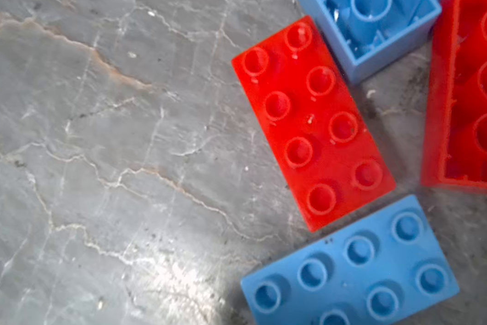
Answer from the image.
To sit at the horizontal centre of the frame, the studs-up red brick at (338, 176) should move left.
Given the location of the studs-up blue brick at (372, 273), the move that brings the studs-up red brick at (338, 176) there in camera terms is 10 millimetres right, 29 millimetres down and 3 millimetres back.
